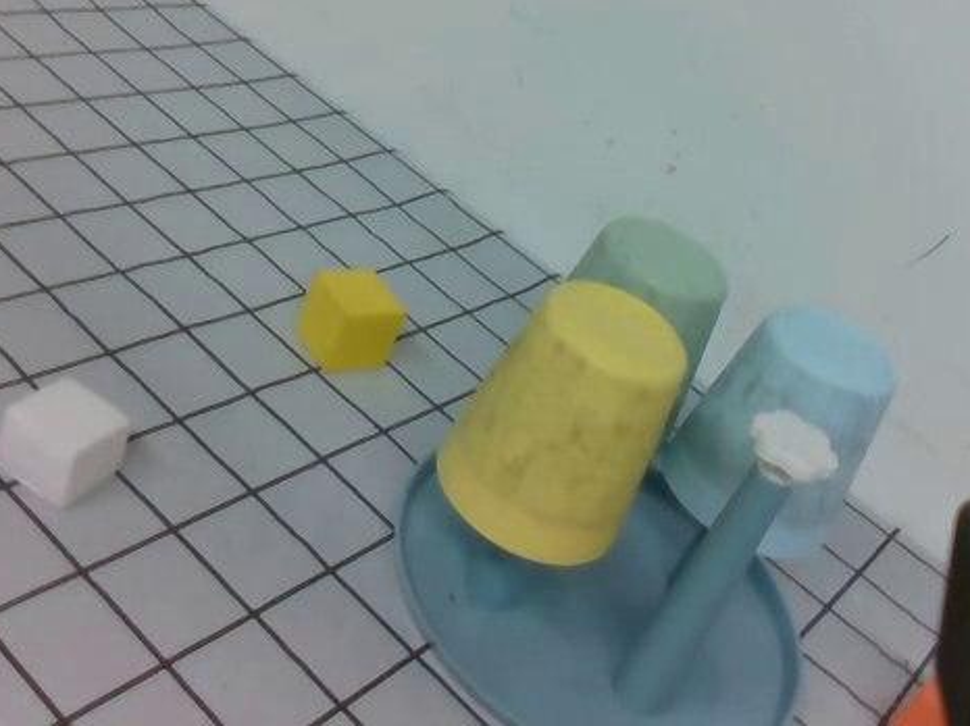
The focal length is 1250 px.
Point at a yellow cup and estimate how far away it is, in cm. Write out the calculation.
Position in the image: (546, 456)
Opposite edges: (502, 545), (628, 294)
Apparent size = sqrt((628 - 502)^2 + (545 - 294)^2) = 281 px
Physical size ≈ 8.6 cm
Distance = focal length * physical size / apparent size = 1250 * 8.6 / 281 = 38.3 cm
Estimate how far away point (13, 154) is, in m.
0.56
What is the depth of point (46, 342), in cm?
47.7
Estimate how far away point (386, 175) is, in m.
0.68
